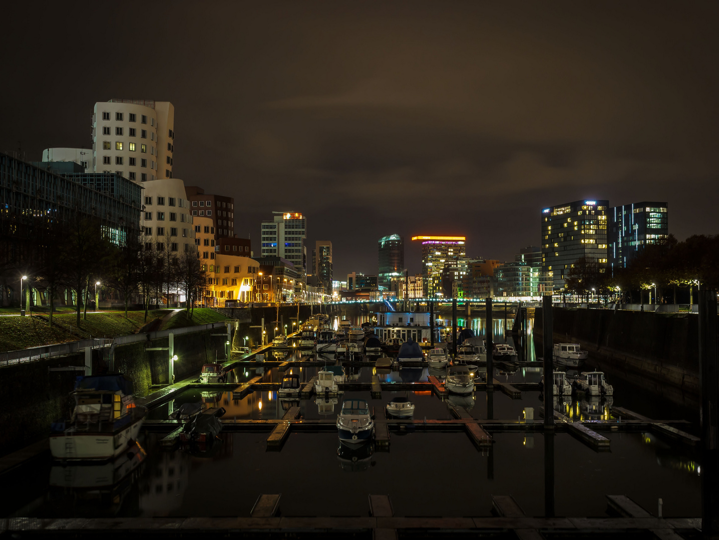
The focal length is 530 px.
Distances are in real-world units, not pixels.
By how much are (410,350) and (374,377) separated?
11.5m

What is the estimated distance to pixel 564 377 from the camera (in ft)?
141

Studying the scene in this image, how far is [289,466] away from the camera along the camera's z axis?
1011 inches

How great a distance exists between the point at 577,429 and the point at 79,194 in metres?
74.0

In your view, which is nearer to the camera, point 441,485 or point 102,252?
point 441,485

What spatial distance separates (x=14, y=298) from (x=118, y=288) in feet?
37.8

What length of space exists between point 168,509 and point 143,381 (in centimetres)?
2333

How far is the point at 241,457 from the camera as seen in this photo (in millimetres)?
27205

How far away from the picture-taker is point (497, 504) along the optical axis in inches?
766

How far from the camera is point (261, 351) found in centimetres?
7124

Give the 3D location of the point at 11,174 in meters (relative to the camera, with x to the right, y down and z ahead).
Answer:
(-41.22, -11.24, 62.96)

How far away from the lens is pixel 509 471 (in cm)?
2481

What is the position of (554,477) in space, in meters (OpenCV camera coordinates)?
(8.90, 9.45, 23.88)

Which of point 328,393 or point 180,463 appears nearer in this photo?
point 180,463

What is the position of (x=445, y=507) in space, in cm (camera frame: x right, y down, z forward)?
(340, 936, 2077)

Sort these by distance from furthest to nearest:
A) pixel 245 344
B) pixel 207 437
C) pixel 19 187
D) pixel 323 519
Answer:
pixel 245 344
pixel 19 187
pixel 207 437
pixel 323 519

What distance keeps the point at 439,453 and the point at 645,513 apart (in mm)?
10958

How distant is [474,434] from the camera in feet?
97.4

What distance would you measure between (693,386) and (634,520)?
101 ft

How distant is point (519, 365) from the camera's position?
62031 mm

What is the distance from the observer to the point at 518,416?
3642 cm

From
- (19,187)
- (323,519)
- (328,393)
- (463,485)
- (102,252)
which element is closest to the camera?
(323,519)

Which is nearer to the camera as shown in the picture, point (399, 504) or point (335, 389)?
point (399, 504)
